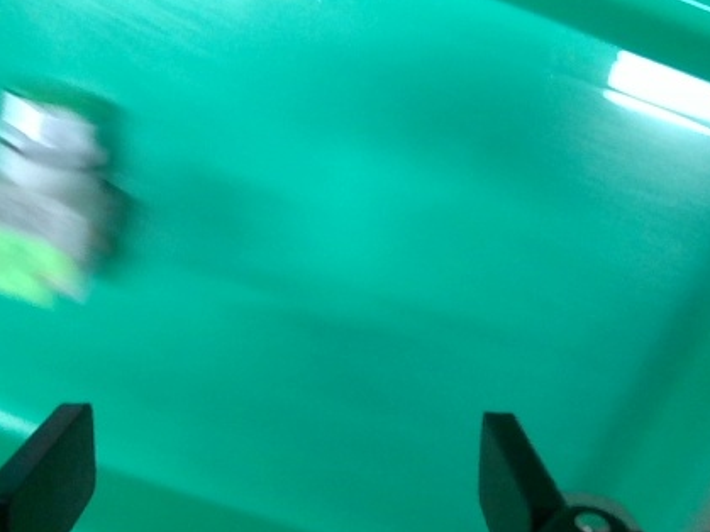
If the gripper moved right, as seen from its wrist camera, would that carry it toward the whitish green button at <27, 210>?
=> no
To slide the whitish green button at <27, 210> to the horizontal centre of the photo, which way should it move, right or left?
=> right
